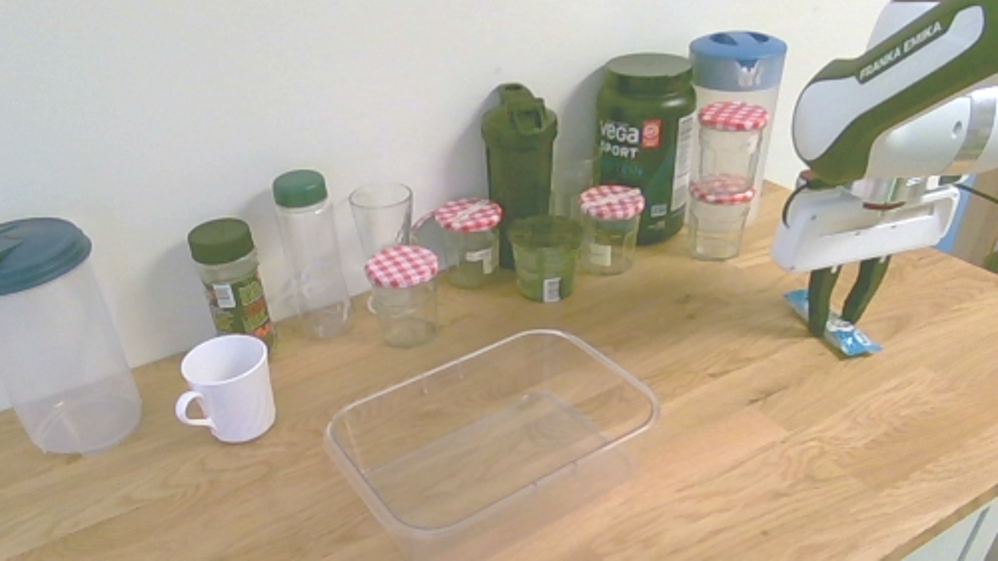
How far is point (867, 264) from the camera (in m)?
0.85
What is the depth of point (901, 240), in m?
0.82
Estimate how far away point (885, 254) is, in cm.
83.1
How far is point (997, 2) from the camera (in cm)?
47.3
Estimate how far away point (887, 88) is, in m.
0.57
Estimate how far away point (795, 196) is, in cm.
76.3
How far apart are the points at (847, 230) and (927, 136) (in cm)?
17.6
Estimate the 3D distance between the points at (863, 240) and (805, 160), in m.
0.19
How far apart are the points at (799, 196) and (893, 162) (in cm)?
13.3
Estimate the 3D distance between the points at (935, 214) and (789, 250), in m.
0.17
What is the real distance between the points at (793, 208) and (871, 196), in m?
0.07
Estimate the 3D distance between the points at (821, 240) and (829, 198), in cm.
4.2
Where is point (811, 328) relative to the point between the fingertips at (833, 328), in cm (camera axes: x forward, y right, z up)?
-1.1, -3.0, -0.1
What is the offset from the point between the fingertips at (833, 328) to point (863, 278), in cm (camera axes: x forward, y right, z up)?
-3.3, 1.7, 5.3
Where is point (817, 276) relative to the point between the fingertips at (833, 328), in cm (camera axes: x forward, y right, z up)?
-5.7, -4.4, 5.2
